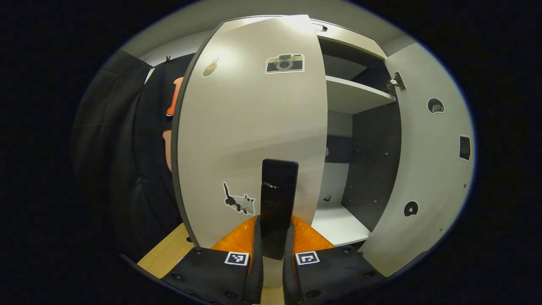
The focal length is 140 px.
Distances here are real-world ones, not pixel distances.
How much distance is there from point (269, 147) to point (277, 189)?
4.1cm

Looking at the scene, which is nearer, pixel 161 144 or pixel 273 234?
pixel 273 234

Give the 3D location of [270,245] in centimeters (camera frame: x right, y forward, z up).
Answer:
(0.0, 9.9, -9.7)

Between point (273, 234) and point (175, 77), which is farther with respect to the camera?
point (175, 77)

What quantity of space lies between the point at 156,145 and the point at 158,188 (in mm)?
86

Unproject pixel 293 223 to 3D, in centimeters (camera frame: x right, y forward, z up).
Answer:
(2.1, 10.7, -7.0)

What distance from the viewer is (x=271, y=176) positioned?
0.337 ft

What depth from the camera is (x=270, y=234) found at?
100mm

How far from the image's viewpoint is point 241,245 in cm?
7.2

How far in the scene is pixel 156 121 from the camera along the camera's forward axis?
0.154 meters

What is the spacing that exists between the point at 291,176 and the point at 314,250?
66 mm

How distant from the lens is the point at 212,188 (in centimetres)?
13.1

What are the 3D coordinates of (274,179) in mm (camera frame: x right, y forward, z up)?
(3, 103, -22)

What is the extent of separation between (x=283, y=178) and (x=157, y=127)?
8.22 inches

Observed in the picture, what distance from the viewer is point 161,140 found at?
0.523 feet

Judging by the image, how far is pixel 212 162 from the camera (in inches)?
5.03

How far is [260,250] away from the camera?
6.8 cm

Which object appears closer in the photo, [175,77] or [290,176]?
[290,176]

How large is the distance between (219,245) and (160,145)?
7.34 inches

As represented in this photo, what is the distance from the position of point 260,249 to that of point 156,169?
0.209m

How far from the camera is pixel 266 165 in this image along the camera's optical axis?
4.05 inches
